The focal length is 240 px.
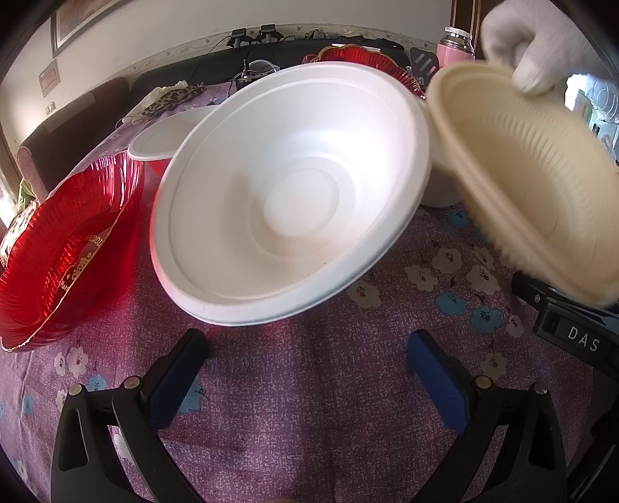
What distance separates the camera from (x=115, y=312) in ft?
0.369

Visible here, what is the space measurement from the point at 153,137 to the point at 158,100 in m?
0.354

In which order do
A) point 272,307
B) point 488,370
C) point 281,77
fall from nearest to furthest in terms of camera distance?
point 272,307 → point 488,370 → point 281,77

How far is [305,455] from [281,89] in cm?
19.4

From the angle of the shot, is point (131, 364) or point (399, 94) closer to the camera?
point (399, 94)

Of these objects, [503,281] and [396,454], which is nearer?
[396,454]

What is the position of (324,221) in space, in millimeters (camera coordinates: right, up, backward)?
(9, 21, -126)

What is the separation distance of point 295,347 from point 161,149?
0.685 ft

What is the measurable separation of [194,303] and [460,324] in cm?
13.4

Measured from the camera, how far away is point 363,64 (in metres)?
0.195

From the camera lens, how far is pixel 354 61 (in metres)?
0.192

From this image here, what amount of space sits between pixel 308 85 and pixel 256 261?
107 millimetres

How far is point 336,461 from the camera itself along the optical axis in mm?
75

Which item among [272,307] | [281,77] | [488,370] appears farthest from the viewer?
[281,77]

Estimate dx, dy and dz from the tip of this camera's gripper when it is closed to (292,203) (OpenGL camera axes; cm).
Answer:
(-0.9, 6.8, -0.6)

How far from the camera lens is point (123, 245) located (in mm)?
120

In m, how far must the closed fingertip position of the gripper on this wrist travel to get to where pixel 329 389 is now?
0.043

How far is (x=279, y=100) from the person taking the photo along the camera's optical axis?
124mm

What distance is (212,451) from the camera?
2.95 inches

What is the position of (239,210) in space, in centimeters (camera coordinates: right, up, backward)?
(-4.3, 3.2, -14.2)

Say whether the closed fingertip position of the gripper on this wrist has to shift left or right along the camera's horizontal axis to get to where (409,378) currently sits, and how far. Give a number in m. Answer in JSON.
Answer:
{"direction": "right", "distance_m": 0.049}

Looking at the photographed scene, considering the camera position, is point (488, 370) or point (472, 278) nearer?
point (488, 370)

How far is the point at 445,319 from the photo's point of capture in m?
0.114

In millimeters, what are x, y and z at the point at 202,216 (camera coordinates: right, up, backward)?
(-62, 26, -129)

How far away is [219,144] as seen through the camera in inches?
5.41

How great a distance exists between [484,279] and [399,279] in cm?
6.6

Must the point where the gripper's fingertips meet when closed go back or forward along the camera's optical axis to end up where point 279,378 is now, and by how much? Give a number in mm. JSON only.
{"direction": "back", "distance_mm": 32}
